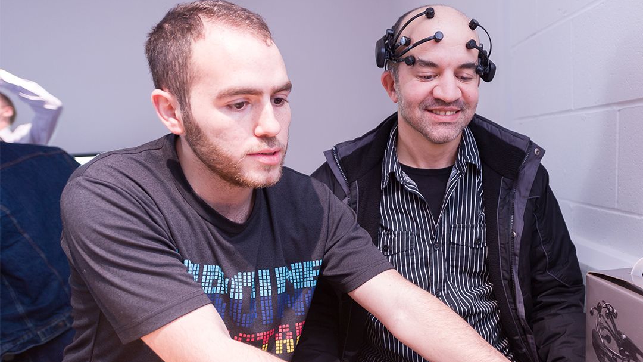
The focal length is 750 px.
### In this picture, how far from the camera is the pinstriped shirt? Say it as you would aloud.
One hundred twenty-seven centimetres.

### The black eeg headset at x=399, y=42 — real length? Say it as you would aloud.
Twenty centimetres.

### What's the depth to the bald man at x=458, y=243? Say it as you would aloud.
One hundred twenty-nine centimetres.

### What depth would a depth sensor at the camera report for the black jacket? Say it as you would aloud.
One hundred twenty-six centimetres.

